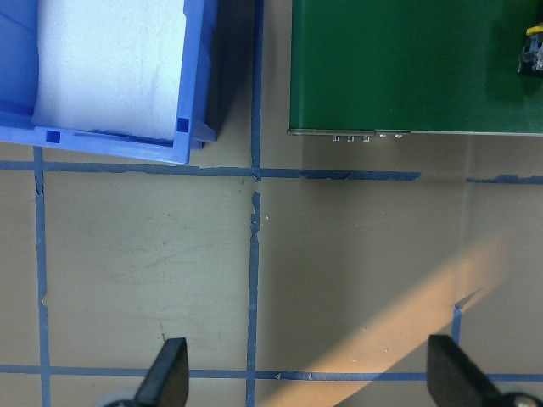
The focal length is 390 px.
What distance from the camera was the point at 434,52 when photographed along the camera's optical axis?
0.36 metres

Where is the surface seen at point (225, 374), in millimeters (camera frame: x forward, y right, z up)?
(467, -58, -201)

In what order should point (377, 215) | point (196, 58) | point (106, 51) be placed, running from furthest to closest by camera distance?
point (377, 215) > point (106, 51) > point (196, 58)

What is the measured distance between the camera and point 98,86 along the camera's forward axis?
1.310 feet

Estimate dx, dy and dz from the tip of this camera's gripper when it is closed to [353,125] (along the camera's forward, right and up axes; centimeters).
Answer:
(20.2, 6.1, 13.1)

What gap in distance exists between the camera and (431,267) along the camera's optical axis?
1.499 feet

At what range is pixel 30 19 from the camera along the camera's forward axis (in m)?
0.38

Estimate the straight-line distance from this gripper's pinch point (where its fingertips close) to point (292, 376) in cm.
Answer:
34.2

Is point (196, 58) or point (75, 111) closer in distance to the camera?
point (196, 58)

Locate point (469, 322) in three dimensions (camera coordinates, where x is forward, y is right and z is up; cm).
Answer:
(46.6, 23.2, -13.9)

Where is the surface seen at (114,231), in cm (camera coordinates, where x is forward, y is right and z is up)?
(44.6, -18.0, -2.9)

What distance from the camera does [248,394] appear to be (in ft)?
1.54

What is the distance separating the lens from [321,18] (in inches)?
13.87

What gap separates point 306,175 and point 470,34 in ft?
0.68

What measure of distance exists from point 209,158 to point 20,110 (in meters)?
0.19

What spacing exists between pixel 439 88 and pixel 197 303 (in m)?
0.34

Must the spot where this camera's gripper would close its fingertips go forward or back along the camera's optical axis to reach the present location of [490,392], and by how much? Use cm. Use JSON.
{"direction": "back", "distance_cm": 5.1}

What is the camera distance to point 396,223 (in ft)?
1.48

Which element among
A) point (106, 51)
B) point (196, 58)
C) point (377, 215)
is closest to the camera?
point (196, 58)

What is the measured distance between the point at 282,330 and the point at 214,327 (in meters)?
0.08

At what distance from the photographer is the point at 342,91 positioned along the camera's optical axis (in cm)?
35.9

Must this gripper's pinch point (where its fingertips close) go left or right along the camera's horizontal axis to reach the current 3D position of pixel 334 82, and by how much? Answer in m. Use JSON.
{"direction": "right", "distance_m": 0.043}

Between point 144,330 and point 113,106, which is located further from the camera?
point 144,330

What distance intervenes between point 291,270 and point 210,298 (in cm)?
9.9

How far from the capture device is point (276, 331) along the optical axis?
462 mm

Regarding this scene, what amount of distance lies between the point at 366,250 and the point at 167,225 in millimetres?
230
